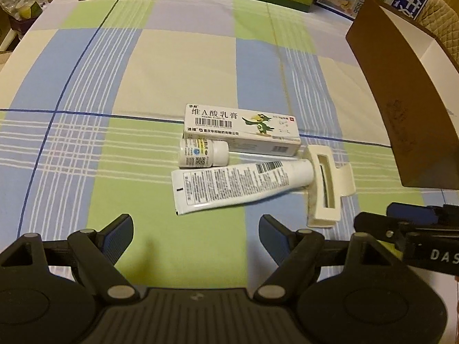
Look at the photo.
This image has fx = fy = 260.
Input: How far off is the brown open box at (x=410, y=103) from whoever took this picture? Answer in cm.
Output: 26.5 centimeters.
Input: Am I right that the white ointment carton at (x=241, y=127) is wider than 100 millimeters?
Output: Nope.
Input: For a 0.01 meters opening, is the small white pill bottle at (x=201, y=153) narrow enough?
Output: Nope.
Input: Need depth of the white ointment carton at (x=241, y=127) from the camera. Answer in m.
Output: 0.259 meters.
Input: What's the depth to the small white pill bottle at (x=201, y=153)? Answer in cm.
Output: 24.1 centimeters.
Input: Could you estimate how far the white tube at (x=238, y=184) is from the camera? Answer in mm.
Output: 244 millimeters.
